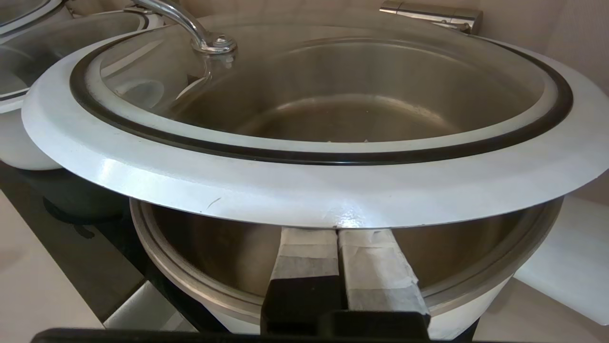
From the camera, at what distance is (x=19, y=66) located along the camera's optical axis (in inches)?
19.62

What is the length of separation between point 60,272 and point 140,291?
0.333 feet

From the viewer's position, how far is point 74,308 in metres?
0.28

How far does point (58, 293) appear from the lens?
0.30 m

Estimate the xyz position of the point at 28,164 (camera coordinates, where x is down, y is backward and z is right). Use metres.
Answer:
(-0.012, -0.430, -0.397)

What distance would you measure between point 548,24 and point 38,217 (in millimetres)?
604

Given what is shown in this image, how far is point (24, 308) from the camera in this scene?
11.35 inches

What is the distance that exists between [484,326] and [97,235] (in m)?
0.39

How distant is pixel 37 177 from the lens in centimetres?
43.7

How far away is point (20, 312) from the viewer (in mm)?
286

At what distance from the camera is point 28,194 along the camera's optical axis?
41.2 cm

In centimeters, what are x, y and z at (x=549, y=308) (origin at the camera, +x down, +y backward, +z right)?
(10.3, -23.1, 18.5)

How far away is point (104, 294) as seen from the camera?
0.948 ft

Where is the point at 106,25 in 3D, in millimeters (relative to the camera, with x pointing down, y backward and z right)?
(-273, -557, -370)

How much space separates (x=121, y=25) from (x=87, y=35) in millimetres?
74

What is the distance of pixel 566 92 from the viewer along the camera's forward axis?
0.14 metres
